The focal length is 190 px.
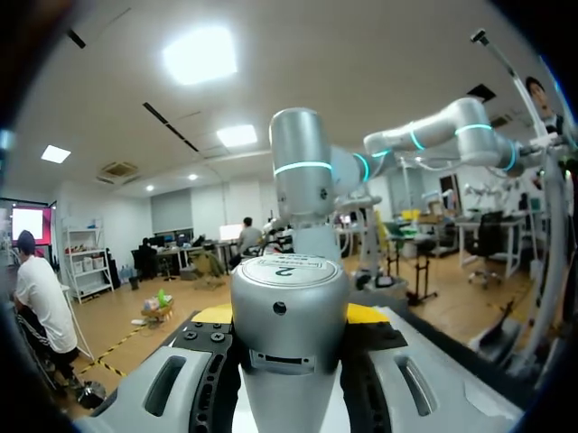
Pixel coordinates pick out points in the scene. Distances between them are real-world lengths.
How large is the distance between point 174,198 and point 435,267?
20.760 feet

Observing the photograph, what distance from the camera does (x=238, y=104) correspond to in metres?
2.05

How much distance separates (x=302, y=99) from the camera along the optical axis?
7.096ft

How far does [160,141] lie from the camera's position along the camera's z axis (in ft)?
7.63

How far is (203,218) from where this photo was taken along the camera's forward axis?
472.2 centimetres

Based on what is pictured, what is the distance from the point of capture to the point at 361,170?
1.697 ft

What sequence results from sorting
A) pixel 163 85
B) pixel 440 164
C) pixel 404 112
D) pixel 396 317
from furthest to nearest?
pixel 440 164
pixel 404 112
pixel 163 85
pixel 396 317

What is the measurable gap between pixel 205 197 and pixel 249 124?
9.323ft

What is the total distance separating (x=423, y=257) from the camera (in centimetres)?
313.7

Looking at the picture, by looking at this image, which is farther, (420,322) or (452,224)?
(452,224)

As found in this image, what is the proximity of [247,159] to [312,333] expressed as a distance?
4.19 metres

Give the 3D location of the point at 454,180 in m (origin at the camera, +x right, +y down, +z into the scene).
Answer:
(4.394, -1.161, 3.756)

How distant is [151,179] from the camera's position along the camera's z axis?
3.61m

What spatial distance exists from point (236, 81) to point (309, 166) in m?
2.08

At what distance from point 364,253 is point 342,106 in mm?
2073

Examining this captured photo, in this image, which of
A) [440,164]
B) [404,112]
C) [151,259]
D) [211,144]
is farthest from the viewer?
[151,259]

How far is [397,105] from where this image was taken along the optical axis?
220.3 centimetres

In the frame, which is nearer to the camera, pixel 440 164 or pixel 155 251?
pixel 440 164

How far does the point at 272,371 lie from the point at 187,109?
270.0cm

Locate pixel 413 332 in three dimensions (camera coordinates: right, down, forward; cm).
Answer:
(26.5, 24.3, 31.2)

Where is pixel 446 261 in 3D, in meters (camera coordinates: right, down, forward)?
(2.847, 0.707, 2.679)

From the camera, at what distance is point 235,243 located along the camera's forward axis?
4431 millimetres

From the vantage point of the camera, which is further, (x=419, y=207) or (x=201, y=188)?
(x=201, y=188)
